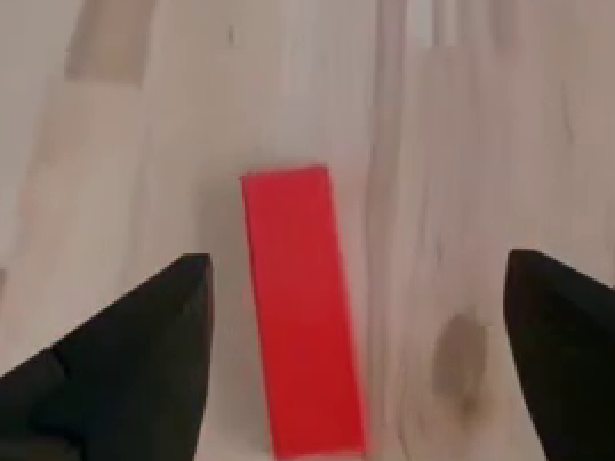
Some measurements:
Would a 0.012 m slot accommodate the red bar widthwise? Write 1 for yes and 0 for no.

0

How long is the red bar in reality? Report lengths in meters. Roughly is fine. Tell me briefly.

Probably 0.09 m.

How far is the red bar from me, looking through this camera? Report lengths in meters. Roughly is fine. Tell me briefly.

About 0.23 m.

